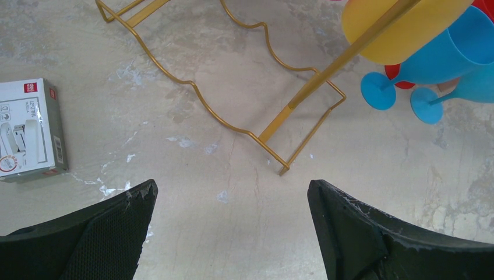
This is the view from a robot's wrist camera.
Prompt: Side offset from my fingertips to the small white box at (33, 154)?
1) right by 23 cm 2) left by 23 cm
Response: 2

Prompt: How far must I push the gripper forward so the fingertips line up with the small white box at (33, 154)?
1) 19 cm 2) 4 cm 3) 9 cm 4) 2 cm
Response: 3

